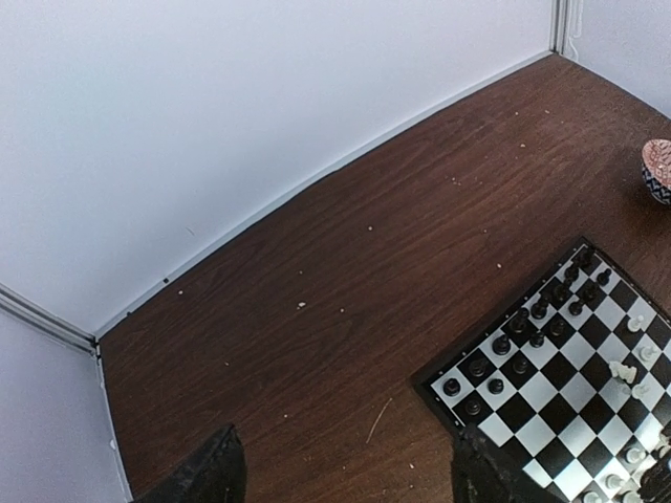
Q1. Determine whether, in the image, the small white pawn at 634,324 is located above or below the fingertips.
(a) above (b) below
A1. (a) above

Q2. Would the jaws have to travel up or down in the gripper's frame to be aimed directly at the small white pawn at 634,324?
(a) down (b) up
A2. (a) down

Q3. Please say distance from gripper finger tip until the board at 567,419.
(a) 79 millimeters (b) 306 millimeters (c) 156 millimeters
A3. (b) 306 millimeters

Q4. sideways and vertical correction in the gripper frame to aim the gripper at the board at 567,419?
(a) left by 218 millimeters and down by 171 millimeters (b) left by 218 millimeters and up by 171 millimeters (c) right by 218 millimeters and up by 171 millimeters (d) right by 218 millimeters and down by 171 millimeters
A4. (d) right by 218 millimeters and down by 171 millimeters

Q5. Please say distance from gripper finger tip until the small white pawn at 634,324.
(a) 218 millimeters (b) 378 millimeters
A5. (b) 378 millimeters

